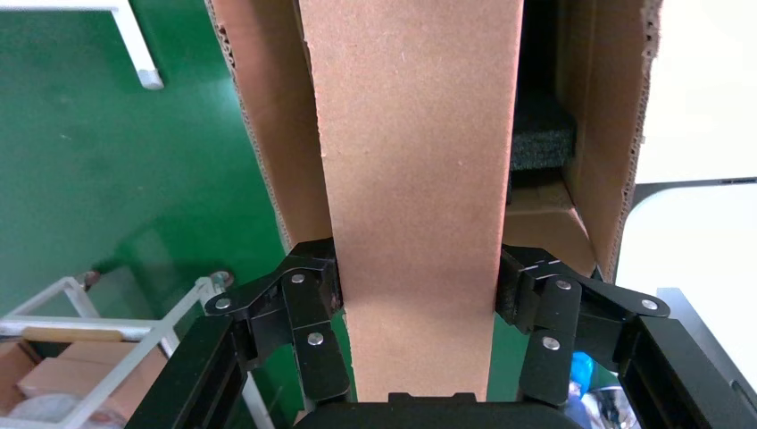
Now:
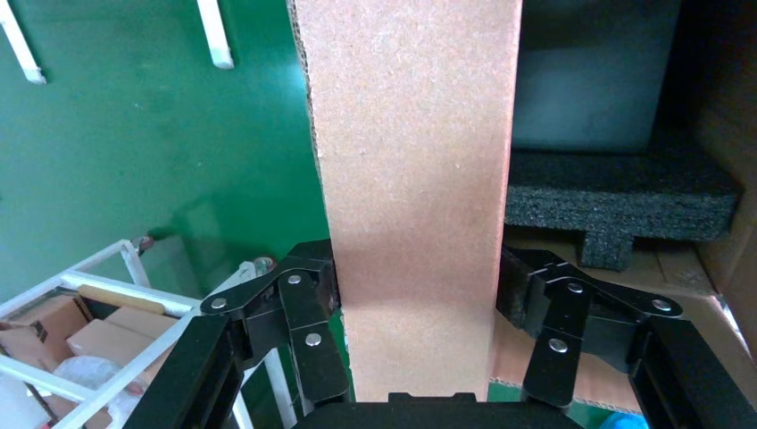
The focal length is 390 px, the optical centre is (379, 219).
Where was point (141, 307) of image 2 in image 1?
[96, 338]
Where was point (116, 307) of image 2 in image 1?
[67, 343]
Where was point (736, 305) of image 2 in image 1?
[581, 208]
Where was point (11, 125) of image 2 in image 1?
out of view
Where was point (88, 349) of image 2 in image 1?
[43, 387]
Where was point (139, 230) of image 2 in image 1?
[81, 264]
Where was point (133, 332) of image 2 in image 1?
[91, 363]
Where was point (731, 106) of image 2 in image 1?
[565, 66]
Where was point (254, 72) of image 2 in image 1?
[186, 90]
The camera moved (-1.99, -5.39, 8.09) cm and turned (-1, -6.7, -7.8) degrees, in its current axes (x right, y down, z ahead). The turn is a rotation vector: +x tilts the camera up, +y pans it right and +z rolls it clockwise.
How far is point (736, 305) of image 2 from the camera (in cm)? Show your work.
Match in image 1: (581, 208)
Lens distortion: small
With the camera's turn undone = (581, 208) rotated by (1, 6.7, 7.8) degrees = (643, 233)
Shift in x = 643 - 736 = -93 px
Pixels from centre = 643 - 379 = 264 px
Depth = (focal length × move right - pixels from centre × move ahead) / shift = (390 × (-1.99) - 264 × 8.09) / (-93) = (-776.1 - 2135.76) / (-93) = -2911.86 / (-93) = 31.3 cm
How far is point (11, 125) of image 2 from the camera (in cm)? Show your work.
Match in image 1: out of view, so can't triangulate
Depth by eye ≈ 222.1 cm
